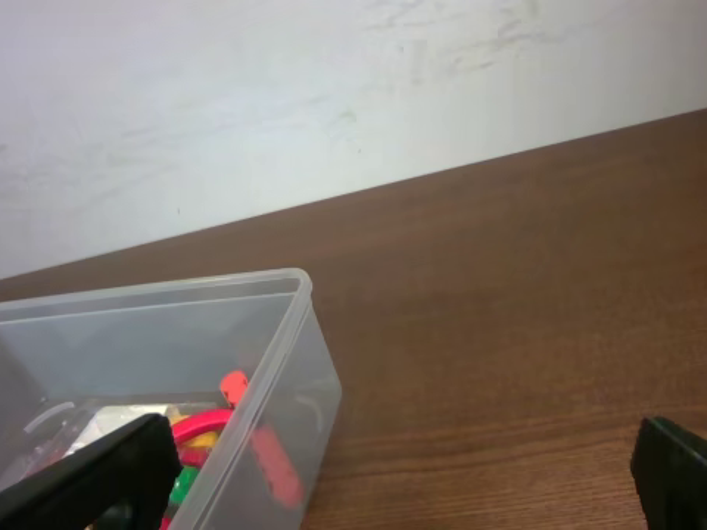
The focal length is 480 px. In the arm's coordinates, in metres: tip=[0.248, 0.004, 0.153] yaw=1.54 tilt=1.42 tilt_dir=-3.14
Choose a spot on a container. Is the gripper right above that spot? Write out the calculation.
Container: pixel (41, 359)
Where the gripper would land: below the image
Error right in the image ≈ -0.336 m
Error up in the image ≈ 0.222 m
Image right, in the arm's axes = (cos(yaw), sin(yaw)) = (cos(1.54), sin(1.54)) = (0.031, 1.000)
Image up, in the arm's axes = (-sin(yaw), cos(yaw)) = (-1.000, 0.031)
Move = error right * image right + error up * image up = -0.336 * (0.031, 1.000) + 0.222 * (-1.000, 0.031) = (-0.232, -0.329) m
Goal = tip + move = (0.248, 0.004) + (-0.232, -0.329) = (0.016, -0.325) m
Distance to move = sqrt((-0.232)^2 + (-0.329)^2) = 0.403 m
Lined up (within 0.02 m)? 0.403 >= 0.02, so no
